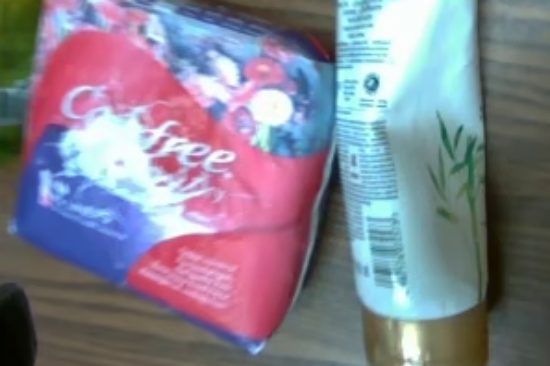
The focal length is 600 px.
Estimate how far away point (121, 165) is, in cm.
22.9
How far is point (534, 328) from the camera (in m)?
0.244
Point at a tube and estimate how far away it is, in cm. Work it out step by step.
Location: (410, 95)
Endpoints: (337, 78), (478, 77)
Apparent size = √((478 − 337)² + (78 − 77)²) = 141 px
Physical size ≈ 5.3 cm
Distance from the camera = focal length × physical size / apparent size = 600 × 5.3 / 141 = 22.6 cm
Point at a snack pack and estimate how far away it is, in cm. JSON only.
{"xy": [176, 172], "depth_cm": 22.2}
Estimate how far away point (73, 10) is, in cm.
24.3
